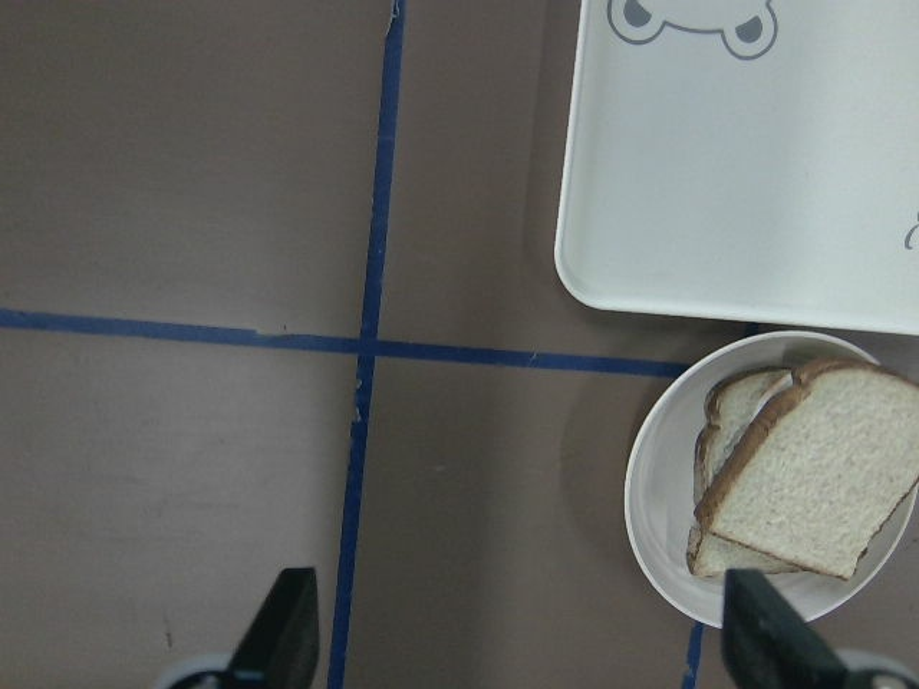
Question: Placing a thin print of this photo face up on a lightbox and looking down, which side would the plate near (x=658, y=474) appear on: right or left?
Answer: Right.

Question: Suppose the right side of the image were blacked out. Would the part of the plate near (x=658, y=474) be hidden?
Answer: Yes.

